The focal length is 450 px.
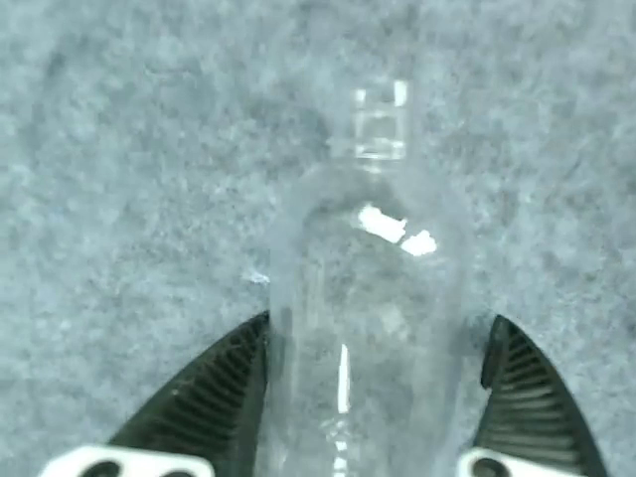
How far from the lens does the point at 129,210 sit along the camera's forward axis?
0.11 m

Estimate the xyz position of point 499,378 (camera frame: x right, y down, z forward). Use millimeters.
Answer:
(36, 30, 96)

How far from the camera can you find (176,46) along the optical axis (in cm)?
10.7

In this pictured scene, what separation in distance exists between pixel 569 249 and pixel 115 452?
0.374 feet

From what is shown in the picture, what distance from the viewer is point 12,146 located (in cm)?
10.9

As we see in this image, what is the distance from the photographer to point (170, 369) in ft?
0.40

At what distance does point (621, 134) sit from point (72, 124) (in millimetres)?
137

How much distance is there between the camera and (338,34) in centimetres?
10.8

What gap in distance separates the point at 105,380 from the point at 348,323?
67 millimetres

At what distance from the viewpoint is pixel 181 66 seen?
0.11 m

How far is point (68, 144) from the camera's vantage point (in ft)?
0.36

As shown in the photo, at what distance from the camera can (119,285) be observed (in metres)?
0.12

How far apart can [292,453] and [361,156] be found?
0.08m

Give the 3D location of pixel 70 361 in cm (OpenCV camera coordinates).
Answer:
(-6.9, 3.2, 11.9)

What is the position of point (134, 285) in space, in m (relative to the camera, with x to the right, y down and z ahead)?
(-0.050, 0.012, 0.116)

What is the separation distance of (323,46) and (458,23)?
0.109 feet

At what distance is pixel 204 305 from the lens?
118 millimetres

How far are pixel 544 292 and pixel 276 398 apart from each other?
0.08 meters
